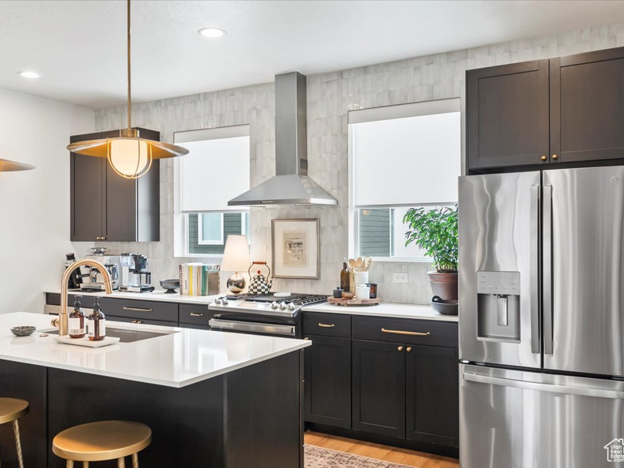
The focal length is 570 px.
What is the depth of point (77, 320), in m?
2.752
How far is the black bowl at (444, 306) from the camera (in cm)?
378.3
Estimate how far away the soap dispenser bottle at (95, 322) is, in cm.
268.2
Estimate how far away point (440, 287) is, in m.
3.799
